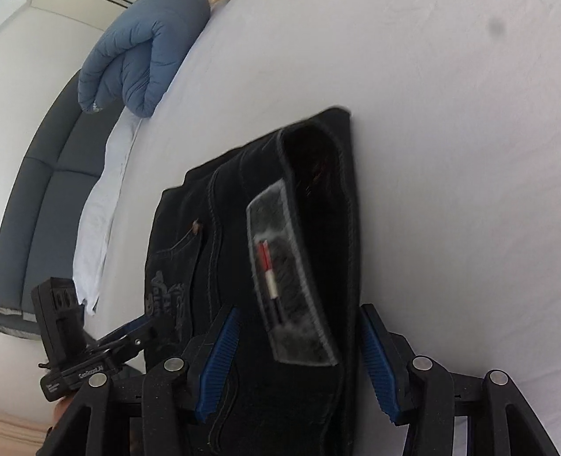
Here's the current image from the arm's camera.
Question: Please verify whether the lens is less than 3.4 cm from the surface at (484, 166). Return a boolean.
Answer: False

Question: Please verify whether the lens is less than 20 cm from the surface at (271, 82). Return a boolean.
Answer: False

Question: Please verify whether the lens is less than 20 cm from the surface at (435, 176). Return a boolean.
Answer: True

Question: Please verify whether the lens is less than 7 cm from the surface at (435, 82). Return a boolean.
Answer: False

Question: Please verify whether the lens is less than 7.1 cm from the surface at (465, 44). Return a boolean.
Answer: False

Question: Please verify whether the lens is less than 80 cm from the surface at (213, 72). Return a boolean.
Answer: True

